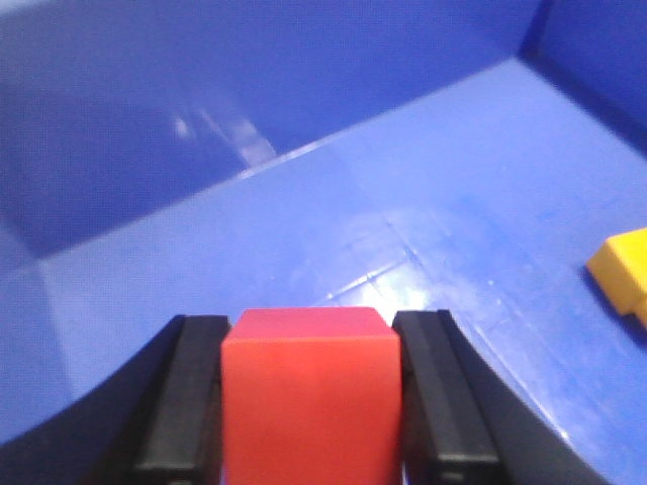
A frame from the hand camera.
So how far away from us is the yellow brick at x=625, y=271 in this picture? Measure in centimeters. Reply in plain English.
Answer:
The camera sees the yellow brick at x=625, y=271 at a depth of 26.6 cm.
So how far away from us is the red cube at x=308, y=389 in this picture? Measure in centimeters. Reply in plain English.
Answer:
The camera sees the red cube at x=308, y=389 at a depth of 8.9 cm.
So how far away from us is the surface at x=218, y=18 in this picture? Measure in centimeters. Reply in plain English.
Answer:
The camera sees the surface at x=218, y=18 at a depth of 26.3 cm.
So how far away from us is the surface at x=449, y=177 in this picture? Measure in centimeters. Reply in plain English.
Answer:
The camera sees the surface at x=449, y=177 at a depth of 34.8 cm.
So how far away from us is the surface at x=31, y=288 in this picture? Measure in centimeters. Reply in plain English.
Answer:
The camera sees the surface at x=31, y=288 at a depth of 29.7 cm.
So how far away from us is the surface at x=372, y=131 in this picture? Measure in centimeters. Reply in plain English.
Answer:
The camera sees the surface at x=372, y=131 at a depth of 37.5 cm.
